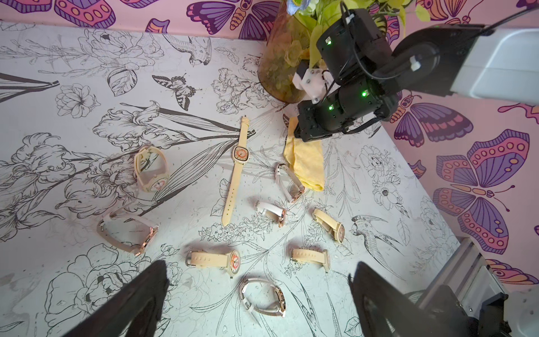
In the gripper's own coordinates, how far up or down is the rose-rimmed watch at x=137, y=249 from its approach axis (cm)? Shift 11.8 cm down.
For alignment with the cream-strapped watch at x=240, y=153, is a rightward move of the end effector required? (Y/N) N
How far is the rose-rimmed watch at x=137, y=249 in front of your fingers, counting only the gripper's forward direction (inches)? Close to 4.5 in.
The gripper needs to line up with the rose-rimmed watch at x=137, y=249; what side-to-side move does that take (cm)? It's 16.2 cm left.
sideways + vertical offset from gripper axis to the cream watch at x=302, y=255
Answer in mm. Move 67 mm right and 172 mm down.
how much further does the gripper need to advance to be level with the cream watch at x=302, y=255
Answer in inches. About 5.8 in along the axis.
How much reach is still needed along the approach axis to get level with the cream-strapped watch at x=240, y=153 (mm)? 278 mm or so.
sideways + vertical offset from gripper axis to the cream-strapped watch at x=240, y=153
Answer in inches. It's 1.6 in left and 2.4 in down.
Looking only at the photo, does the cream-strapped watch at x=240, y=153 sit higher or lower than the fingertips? The cream-strapped watch at x=240, y=153 is higher in the photo.
